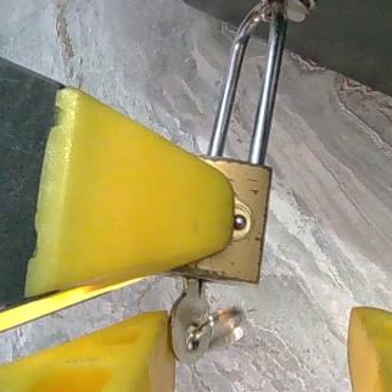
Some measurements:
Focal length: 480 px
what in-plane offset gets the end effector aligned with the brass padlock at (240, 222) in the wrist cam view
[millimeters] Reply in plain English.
Approximately 5mm to the left and 17mm up.
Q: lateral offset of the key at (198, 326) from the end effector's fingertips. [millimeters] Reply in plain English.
14mm to the left to line up with the key at (198, 326).
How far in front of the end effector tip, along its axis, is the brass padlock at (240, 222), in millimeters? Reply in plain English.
14mm.
